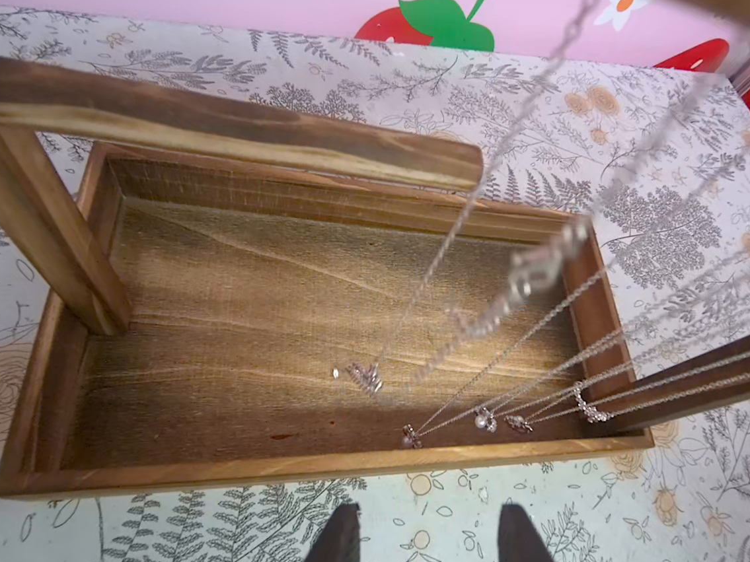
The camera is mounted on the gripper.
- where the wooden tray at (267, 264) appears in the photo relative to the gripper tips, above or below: above
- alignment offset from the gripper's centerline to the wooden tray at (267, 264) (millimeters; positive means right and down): [-98, 25]
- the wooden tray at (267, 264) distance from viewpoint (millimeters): 254
